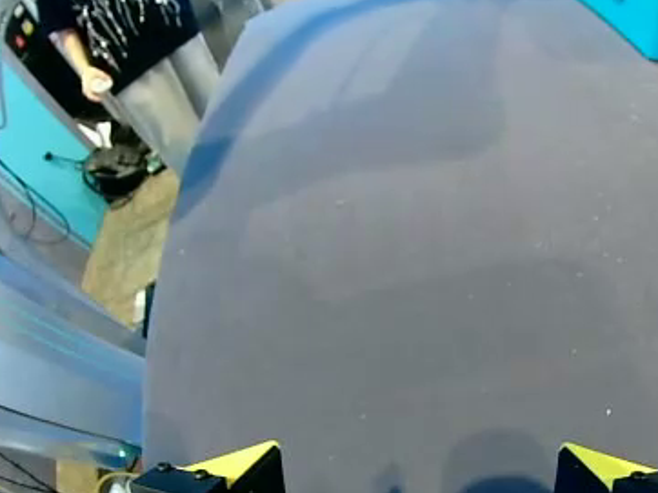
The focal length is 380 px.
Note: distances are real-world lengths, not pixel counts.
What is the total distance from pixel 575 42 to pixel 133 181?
2.512 m

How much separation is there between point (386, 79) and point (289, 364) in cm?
35.7

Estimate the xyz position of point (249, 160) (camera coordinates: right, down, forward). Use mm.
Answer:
(-100, -106, 459)

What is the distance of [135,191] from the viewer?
2.293 meters

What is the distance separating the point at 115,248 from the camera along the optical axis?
205.3cm

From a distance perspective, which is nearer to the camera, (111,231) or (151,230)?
(151,230)

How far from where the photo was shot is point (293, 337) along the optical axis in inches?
11.88

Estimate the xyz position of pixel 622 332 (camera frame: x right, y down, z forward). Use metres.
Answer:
(0.196, 0.052, 0.198)

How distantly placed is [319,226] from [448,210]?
0.117 metres

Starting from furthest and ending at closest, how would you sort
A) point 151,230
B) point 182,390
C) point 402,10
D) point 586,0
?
point 151,230, point 402,10, point 586,0, point 182,390

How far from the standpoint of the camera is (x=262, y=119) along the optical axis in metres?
0.506

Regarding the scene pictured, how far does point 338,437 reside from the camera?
9.59 inches

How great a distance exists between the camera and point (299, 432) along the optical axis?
10.15 inches

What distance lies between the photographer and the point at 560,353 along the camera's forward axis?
0.211m

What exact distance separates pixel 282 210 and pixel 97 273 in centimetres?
215.1

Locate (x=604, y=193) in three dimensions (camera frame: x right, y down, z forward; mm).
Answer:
(223, -54, 257)

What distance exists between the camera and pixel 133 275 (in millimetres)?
1810

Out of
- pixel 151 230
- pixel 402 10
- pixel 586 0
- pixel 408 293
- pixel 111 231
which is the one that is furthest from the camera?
pixel 111 231

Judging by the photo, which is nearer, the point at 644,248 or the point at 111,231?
the point at 644,248

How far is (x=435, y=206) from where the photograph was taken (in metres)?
0.314

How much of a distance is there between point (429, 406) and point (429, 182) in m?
0.193

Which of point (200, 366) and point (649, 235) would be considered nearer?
point (649, 235)

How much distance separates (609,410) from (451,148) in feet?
0.870
